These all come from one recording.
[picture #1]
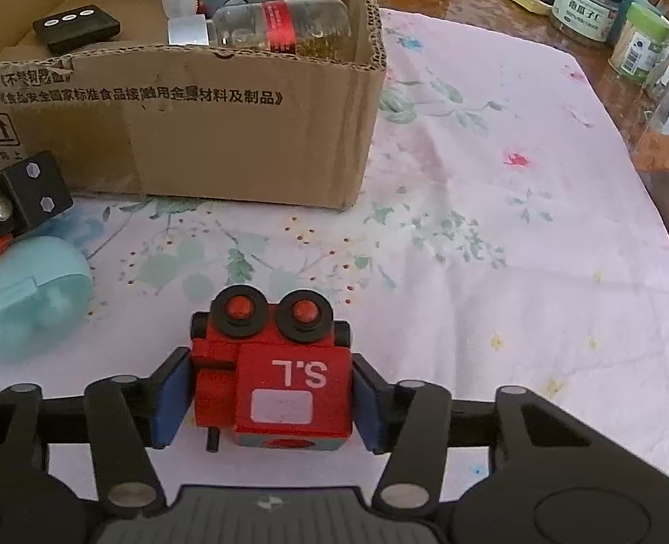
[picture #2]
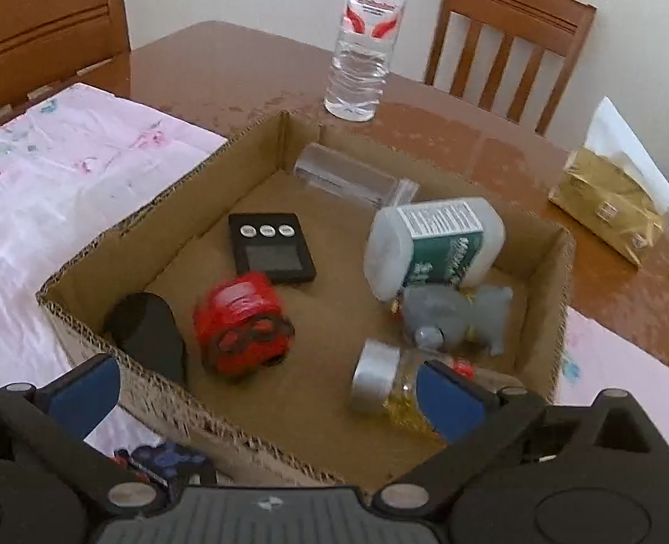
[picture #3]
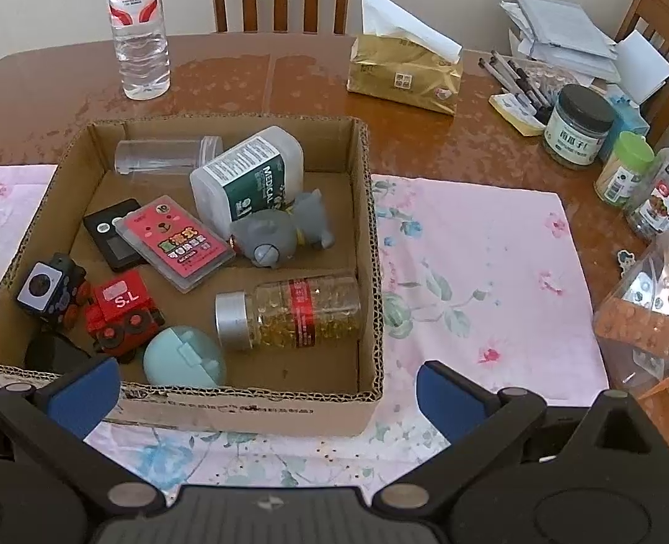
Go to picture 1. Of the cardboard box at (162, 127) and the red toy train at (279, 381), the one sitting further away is the cardboard box.
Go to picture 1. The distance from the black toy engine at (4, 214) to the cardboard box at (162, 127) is 0.07 m.
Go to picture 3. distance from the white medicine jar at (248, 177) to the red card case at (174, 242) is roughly 0.08 m
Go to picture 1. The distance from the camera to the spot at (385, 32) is 0.33 m.
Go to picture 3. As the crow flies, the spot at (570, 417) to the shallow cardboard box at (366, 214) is 0.25 m.
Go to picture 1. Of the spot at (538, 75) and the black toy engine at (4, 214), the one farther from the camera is the spot at (538, 75).
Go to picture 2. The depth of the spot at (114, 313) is 0.26 m.
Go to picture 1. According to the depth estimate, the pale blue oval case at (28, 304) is 0.14 m from the camera.
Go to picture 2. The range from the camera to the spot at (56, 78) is 0.51 m.
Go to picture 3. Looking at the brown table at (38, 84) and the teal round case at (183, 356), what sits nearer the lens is the teal round case.
